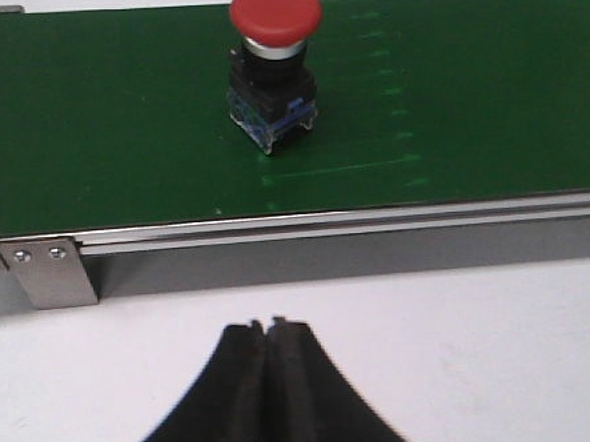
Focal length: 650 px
Prompt: If I'm looking through this camera, how far away is the spot at (344, 278)? (Unit: inches) Round it.
Response: 15 inches.

Prompt: Give me the range from the camera to the spot at (267, 257). (Unit: inches) Round it.
Response: 15 inches.

Prompt: Distance from the spot at (60, 20) to the spot at (569, 416)? (Unit: inches) Round it.
Response: 14 inches.

Prompt: I want to know how far the spot at (569, 416) is from the camera. (Unit: inches) Round it.
Response: 13 inches.

Prompt: Work out how far the spot at (117, 144) is from the camera's viewpoint. (Unit: inches) Round it.
Response: 13 inches.

